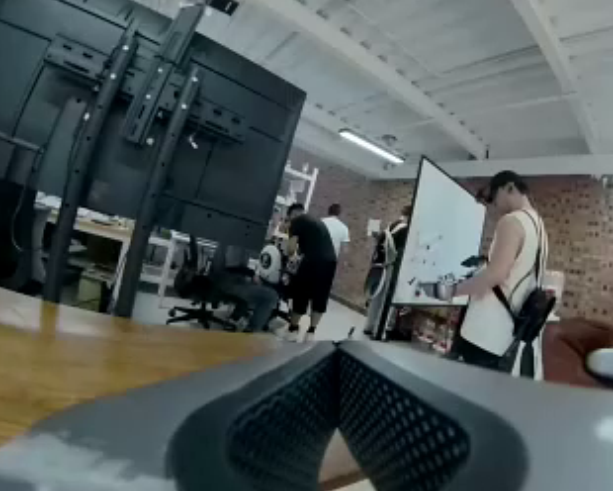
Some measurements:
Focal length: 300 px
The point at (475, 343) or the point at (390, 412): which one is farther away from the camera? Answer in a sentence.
The point at (475, 343), it's more distant.
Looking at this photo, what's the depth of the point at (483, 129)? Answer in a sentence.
It's about 10.5 feet away.
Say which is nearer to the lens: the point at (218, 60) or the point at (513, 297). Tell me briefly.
Should be the point at (218, 60).
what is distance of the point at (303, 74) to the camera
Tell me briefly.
10.3 feet.
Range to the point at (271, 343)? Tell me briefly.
Maybe 3.1 feet.
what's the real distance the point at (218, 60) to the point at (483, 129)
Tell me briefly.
About 11.5 feet apart.
